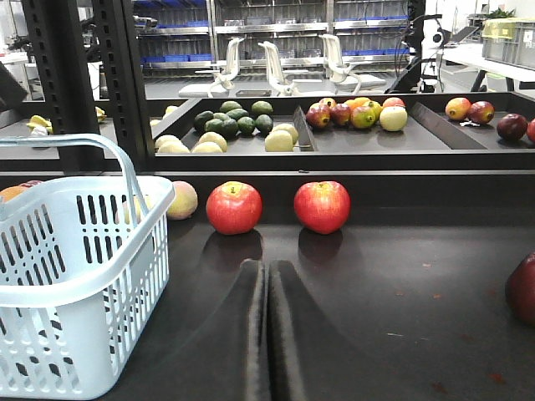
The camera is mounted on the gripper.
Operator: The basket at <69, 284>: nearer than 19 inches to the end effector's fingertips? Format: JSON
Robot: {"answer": true}
